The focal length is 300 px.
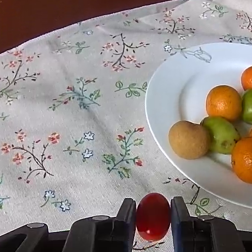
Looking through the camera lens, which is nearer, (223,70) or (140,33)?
(223,70)

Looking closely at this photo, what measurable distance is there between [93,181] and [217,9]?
0.30 m

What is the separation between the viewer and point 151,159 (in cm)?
23.7

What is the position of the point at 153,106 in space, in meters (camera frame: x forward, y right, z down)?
(0.254, 0.023, -0.016)

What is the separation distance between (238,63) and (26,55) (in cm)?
23.6

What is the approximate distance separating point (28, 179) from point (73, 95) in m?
0.10

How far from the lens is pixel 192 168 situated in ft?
0.70

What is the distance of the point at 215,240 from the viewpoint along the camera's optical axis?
8.4cm

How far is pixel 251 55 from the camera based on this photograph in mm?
308

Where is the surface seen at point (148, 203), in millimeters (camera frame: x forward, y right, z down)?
(136, 10, 36)

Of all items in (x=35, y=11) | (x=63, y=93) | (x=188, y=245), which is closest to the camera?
(x=188, y=245)

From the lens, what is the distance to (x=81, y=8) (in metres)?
0.34

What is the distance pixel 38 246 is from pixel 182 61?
9.90 inches

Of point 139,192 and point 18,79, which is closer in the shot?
point 139,192

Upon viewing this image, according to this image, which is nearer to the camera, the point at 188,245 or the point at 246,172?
the point at 188,245

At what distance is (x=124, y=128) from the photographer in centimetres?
25.8

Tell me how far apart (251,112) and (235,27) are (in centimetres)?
18.4

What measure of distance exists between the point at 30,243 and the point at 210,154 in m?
0.17

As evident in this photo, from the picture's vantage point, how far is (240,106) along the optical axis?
236 millimetres

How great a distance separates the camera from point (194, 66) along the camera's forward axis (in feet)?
0.97

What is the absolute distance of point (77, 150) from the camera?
0.24 meters

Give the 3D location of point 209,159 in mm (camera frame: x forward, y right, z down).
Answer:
(222, 64, 26)

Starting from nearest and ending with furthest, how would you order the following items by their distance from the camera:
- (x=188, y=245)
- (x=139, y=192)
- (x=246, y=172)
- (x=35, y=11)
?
(x=188, y=245), (x=246, y=172), (x=139, y=192), (x=35, y=11)
